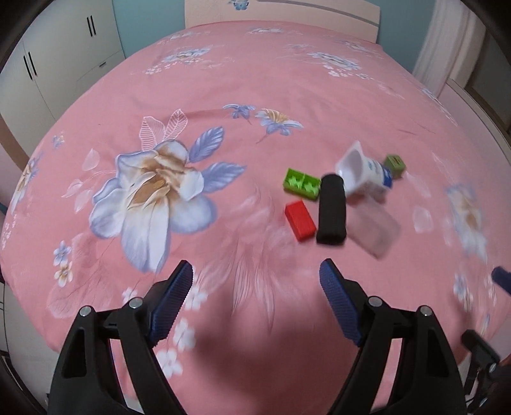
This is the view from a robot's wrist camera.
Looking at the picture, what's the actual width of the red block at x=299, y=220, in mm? 24 millimeters
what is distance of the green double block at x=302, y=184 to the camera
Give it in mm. 231 millimeters
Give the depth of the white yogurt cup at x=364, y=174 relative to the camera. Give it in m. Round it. 0.20 meters
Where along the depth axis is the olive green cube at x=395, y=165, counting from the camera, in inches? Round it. 10 inches
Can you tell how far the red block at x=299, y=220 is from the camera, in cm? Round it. 20 centimeters
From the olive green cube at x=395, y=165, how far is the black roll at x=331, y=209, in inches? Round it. 6 inches
